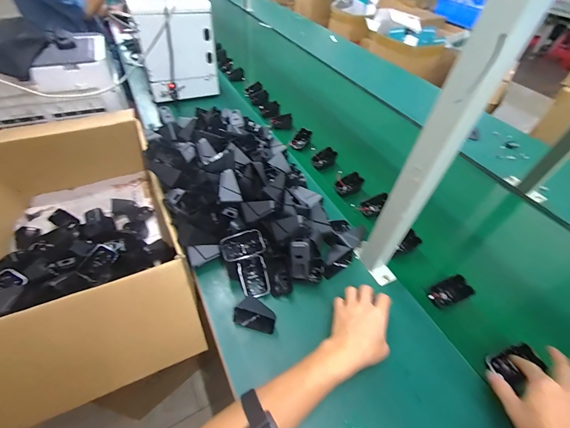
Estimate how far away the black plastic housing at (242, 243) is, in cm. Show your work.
Edge pixels: (220, 253), (263, 239)
Physical size ≈ 8.3 cm
Size in pixels = √((263 − 220)² + (253 − 239)²) = 45 px
Focal length ≈ 280 px
Depth = focal length × physical size ÷ size in pixels = 280 × 8.3 ÷ 45 = 51.6 cm
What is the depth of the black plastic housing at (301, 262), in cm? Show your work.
Edge pixels: (300, 240), (300, 279)
Physical size ≈ 7.1 cm
Size in pixels = 279 − 240 = 39 px
Depth = focal length × physical size ÷ size in pixels = 280 × 7.1 ÷ 39 = 51.0 cm
